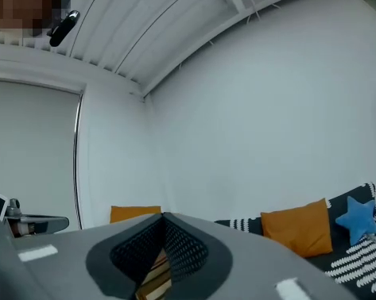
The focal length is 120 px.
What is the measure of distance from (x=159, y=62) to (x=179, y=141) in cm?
130.7

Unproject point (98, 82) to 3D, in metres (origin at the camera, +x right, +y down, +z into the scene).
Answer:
(-1.232, -1.012, 1.310)

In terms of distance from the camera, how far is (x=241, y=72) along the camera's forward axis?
1.189 metres

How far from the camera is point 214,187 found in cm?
126.1

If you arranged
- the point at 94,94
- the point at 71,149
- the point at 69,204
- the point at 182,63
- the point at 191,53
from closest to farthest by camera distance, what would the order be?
the point at 69,204, the point at 71,149, the point at 94,94, the point at 191,53, the point at 182,63

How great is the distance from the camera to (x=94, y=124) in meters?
1.128

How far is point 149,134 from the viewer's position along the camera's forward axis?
1.837 m

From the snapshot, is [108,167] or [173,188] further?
[173,188]

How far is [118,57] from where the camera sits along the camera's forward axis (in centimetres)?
131.8

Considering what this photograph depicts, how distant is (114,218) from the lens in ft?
3.013

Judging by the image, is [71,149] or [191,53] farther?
[191,53]

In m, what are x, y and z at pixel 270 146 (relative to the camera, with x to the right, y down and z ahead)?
(0.739, -0.037, 1.013)

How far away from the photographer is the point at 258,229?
88.1 centimetres

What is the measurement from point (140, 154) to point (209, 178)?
37.44 inches

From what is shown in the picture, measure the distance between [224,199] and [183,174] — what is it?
577mm

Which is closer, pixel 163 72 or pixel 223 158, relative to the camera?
pixel 223 158

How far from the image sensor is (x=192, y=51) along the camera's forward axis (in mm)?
1424

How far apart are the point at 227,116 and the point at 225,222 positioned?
1.077 m

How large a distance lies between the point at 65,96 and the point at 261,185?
248.2 centimetres

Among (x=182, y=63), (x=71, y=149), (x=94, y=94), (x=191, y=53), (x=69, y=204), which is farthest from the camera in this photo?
(x=182, y=63)

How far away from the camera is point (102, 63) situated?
1273 millimetres

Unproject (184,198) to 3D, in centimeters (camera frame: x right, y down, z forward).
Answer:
(-2.9, 61.6, 145.0)

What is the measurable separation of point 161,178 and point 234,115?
1.220m
